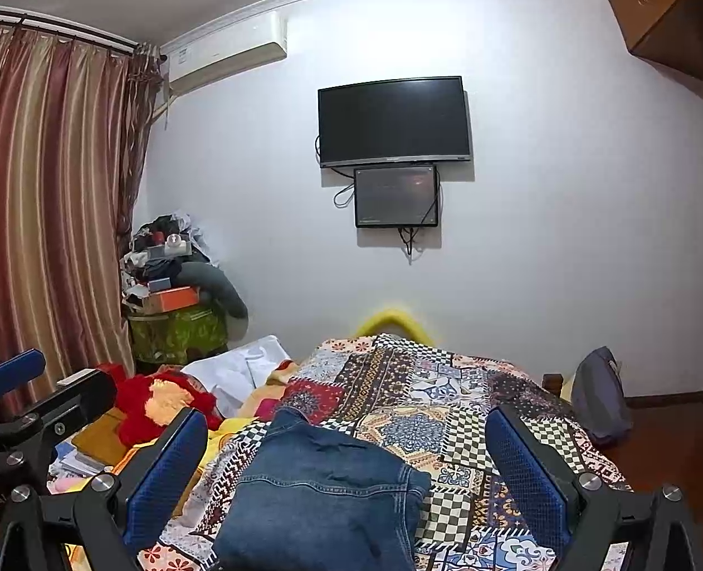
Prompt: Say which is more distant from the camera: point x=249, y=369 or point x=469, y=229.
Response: Point x=469, y=229.

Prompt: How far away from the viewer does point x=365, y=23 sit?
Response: 1.52 meters.

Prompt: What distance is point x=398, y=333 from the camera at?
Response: 1.73 meters.

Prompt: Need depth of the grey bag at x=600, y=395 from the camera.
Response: 1.24 meters.

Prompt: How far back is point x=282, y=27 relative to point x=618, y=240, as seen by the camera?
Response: 0.24 meters.

